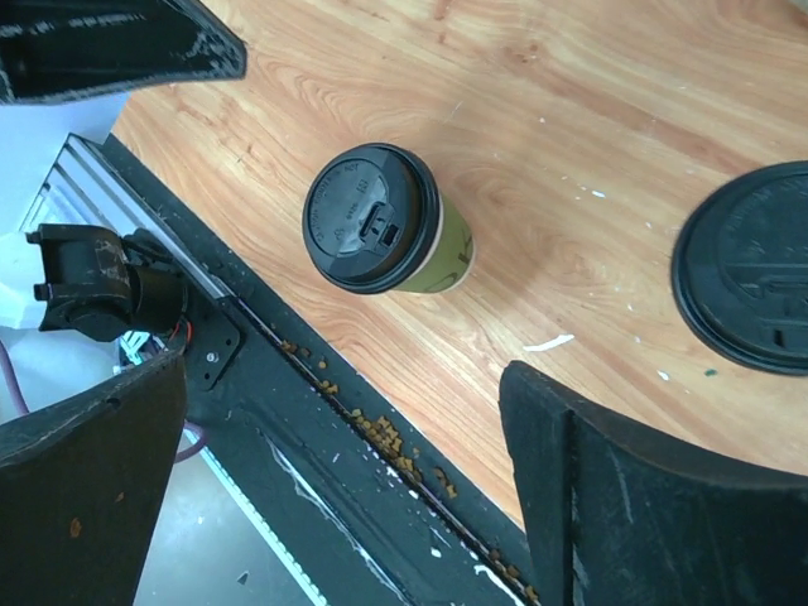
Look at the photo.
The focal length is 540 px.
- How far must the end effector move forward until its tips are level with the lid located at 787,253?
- The lid located at 787,253: 0.071 meters.
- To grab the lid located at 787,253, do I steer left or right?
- Pretty sure it's right.
